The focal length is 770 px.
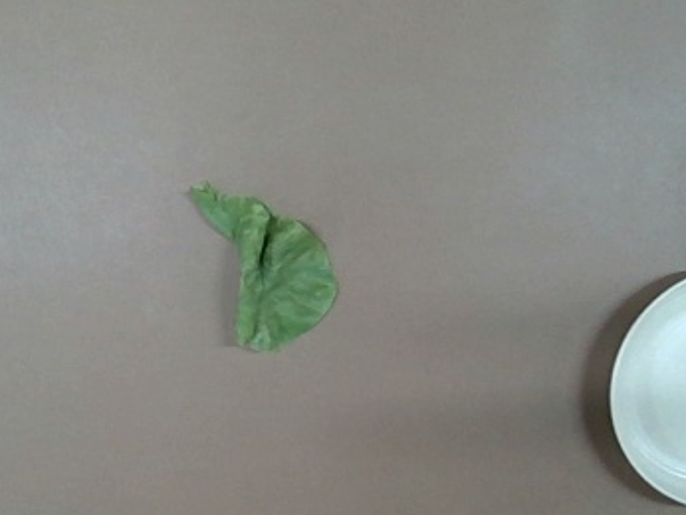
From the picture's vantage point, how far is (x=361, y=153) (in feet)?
2.04

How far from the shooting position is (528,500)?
0.64 metres

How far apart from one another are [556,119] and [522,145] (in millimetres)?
33

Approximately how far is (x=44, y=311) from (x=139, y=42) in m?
0.23

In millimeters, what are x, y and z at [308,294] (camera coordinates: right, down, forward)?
(-29, 30, 613)

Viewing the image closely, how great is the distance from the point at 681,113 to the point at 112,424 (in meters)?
0.52

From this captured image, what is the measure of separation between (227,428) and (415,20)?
0.35 meters

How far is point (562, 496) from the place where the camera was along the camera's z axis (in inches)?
25.37

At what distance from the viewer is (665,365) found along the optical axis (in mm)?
641

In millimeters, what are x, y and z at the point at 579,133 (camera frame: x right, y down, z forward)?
(184, -96, 638)

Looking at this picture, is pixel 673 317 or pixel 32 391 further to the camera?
pixel 673 317

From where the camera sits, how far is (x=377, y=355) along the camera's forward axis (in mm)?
626

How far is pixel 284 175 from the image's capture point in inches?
24.22

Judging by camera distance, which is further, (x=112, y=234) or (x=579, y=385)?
(x=579, y=385)

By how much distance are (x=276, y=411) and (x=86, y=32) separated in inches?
13.16

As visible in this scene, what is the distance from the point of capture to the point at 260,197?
2.012 ft

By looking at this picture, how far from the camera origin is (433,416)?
63.2 centimetres

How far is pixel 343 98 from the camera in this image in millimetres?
619

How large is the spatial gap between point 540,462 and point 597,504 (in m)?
0.06

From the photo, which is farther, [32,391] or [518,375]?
[518,375]

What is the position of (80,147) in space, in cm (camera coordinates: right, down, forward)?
(-20.7, -8.7, 59.8)
